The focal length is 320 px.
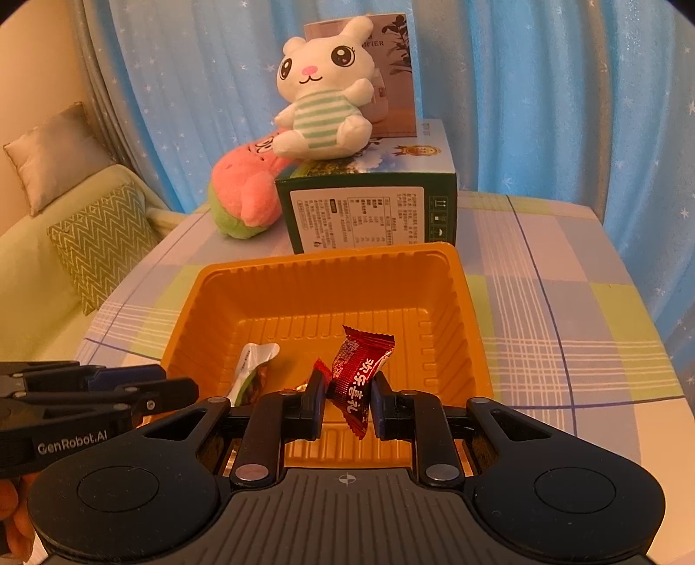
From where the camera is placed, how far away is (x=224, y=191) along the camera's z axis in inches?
17.55

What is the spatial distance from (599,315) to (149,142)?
1490 mm

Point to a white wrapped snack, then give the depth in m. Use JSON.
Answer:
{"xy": [252, 365], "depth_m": 0.291}

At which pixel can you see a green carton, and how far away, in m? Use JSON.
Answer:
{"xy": [369, 204], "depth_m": 0.348}

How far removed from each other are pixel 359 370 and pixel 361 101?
0.31m

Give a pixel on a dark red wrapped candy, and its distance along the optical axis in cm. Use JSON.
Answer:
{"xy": [356, 373], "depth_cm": 13.8}

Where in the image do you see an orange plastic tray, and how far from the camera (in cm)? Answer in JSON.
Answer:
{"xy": [304, 278], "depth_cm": 32.9}

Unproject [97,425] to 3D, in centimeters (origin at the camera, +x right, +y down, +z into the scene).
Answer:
(-10.2, 5.1, 9.6)

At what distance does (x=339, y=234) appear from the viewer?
0.38 meters

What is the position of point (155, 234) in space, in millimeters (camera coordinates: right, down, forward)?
(-767, -264, 1119)

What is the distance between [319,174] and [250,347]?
0.20 metres

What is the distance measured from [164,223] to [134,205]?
0.15m

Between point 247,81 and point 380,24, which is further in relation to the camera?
point 247,81

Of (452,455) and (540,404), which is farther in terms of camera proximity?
(540,404)

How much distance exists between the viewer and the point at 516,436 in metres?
0.07

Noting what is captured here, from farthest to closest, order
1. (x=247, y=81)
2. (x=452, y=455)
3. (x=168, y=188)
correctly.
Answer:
(x=168, y=188) > (x=247, y=81) > (x=452, y=455)

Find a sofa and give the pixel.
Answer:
[32, 279]

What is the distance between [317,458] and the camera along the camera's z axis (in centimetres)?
24.1

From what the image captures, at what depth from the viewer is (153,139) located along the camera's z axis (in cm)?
100.9

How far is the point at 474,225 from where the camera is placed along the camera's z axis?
45.1 cm

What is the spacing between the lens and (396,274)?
0.32 m

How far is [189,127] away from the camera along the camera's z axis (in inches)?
36.00
